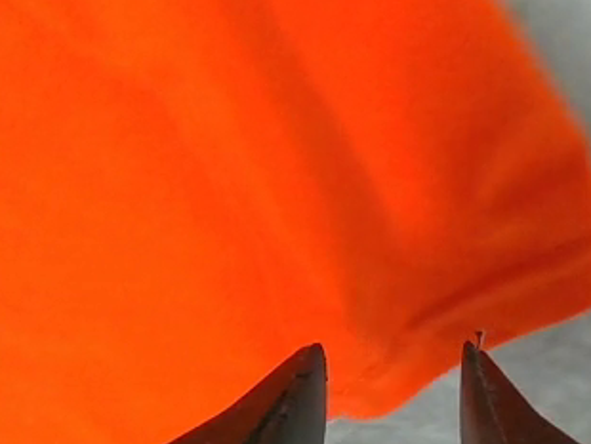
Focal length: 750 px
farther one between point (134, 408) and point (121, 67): Point (134, 408)
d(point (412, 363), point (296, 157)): 6.7 cm
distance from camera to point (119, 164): 16.9 cm
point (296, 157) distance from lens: 16.9 cm
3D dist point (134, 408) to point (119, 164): 7.6 cm
